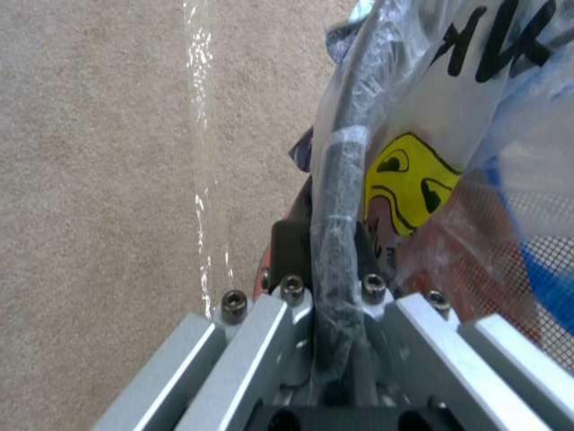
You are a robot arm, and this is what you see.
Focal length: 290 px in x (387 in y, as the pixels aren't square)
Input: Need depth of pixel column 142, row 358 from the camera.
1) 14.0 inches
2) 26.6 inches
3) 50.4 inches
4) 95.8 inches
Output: 1)
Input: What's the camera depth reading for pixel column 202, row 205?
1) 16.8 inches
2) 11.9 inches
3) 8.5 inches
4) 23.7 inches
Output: 1)
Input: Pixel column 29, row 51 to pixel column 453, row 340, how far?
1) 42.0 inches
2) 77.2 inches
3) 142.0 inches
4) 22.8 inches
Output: 4)
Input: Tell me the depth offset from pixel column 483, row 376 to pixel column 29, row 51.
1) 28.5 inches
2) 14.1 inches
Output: 2)
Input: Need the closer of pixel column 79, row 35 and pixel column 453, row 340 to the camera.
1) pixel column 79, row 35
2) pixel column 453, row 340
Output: 2)
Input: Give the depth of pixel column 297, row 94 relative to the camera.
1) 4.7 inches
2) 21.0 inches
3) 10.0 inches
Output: 2)
